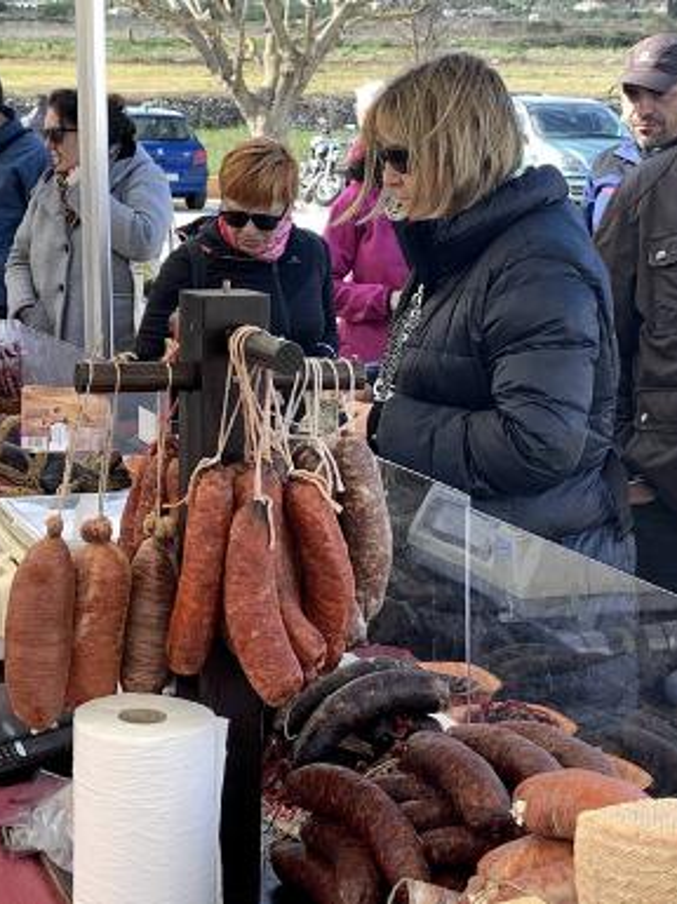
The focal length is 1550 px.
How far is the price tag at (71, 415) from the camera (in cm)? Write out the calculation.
Endpoints: (20, 419), (111, 419)
True size ≈ 18.3 cm
Apparent size = 111 - 20 = 91 px
Depth = focal length * true size / apparent size = 1550 * 18.3 / 91 = 311.7 cm
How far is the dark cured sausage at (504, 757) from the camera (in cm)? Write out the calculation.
Endpoints: (447, 732), (560, 767)
True size ≈ 12.8 cm
Apparent size = sqrt((560 - 447)^2 + (767 - 732)^2) = 118 px
Depth = focal length * true size / apparent size = 1550 * 12.8 / 118 = 168.1 cm
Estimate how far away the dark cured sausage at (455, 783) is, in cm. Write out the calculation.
Endpoints: (412, 734), (509, 826)
True size ≈ 14.0 cm
Apparent size = sqrt((509 - 412)^2 + (826 - 734)^2) = 134 px
Depth = focal length * true size / apparent size = 1550 * 14.0 / 134 = 161.9 cm
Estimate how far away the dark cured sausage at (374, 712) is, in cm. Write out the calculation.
Endpoints: (290, 746), (444, 676)
True size ≈ 21.0 cm
Apparent size = sqrt((444 - 290)^2 + (746 - 676)^2) = 169 px
Depth = focal length * true size / apparent size = 1550 * 21.0 / 169 = 192.6 cm
